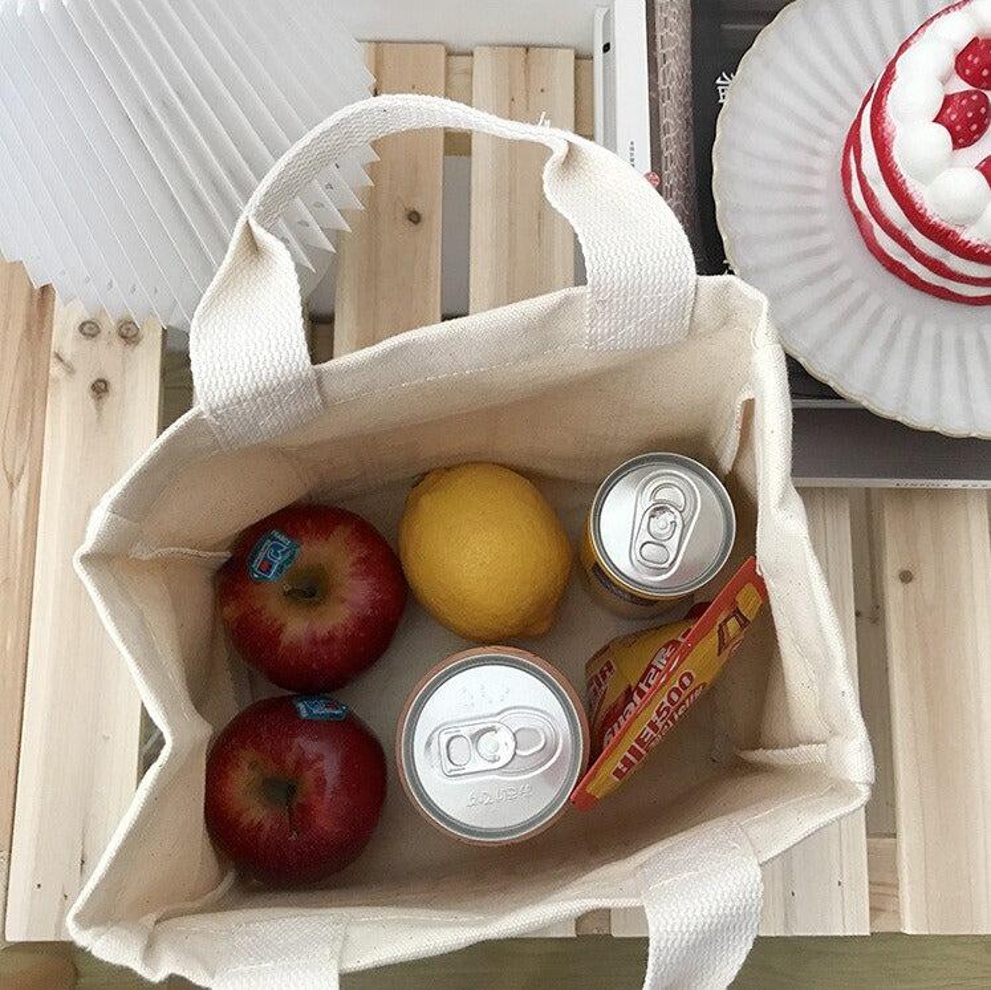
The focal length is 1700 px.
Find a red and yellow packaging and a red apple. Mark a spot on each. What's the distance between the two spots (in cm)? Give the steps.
Red and yellow packaging: at (658, 680), depth: about 58.1 cm
Red apple: at (293, 788), depth: about 61.7 cm
Gap across the image: about 13.6 cm
Depth gap = 61.7 - 58.1 = 3.6 cm
Distance = sqrt(gap across the image^2 + depth gap^2) = sqrt(13.6^2 + 3.6^2) = 14.1 cm
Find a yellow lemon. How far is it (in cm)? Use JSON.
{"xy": [484, 552], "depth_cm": 60.2}
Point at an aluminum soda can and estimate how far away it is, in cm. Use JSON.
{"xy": [491, 745], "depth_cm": 57.2}
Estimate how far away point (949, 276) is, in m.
0.58
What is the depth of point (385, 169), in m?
0.69
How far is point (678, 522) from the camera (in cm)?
58.3
